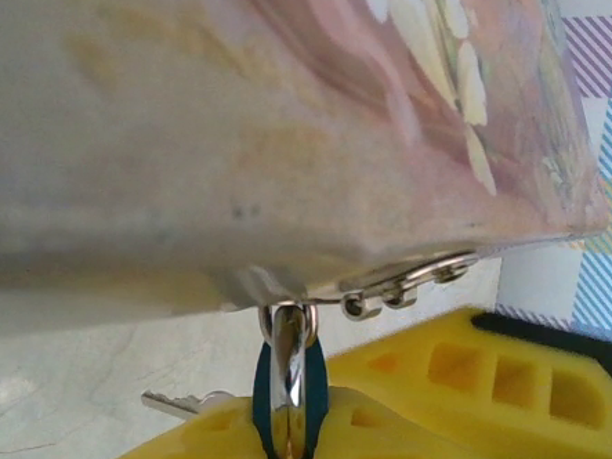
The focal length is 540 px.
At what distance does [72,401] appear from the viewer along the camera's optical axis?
0.611 ft

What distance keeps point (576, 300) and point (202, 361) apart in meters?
0.556

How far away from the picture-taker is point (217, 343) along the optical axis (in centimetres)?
24.5

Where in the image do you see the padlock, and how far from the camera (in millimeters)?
[290,372], 79 millimeters

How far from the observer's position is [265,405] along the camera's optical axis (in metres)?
0.080

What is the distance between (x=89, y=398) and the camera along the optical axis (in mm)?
192

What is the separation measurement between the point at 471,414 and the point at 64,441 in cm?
14.6

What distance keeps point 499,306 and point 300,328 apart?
2.237 ft

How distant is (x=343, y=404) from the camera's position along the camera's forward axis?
0.280 feet

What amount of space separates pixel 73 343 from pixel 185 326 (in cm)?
5.2

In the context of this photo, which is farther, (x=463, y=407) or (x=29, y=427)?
(x=29, y=427)

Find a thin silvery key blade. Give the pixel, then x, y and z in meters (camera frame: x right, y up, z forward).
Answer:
(178, 403), at (-0.054, -0.074, 0.230)

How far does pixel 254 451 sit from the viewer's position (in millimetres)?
72

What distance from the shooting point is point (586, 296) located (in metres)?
0.648

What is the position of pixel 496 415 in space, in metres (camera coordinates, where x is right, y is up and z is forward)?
(0.037, -0.036, 0.108)

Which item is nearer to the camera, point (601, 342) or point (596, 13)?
point (601, 342)

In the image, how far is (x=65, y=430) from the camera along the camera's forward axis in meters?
0.186

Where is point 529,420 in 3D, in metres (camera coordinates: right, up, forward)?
(0.043, -0.037, 0.107)

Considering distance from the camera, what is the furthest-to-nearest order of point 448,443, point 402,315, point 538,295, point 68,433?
1. point 538,295
2. point 402,315
3. point 68,433
4. point 448,443
